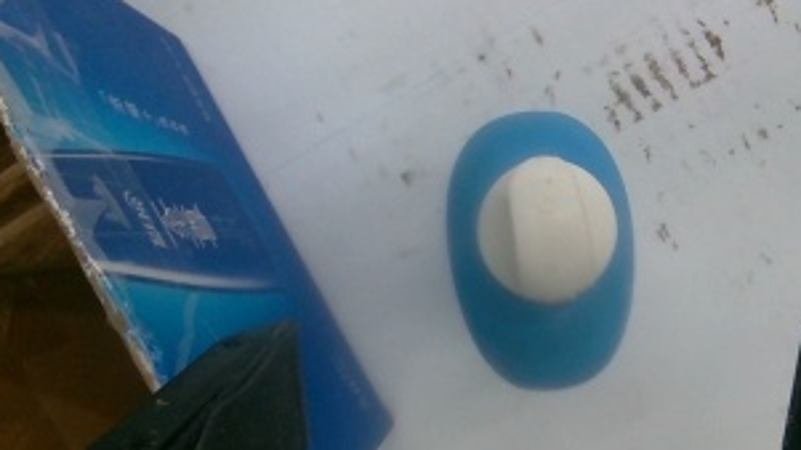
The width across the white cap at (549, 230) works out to 3.2 cm.
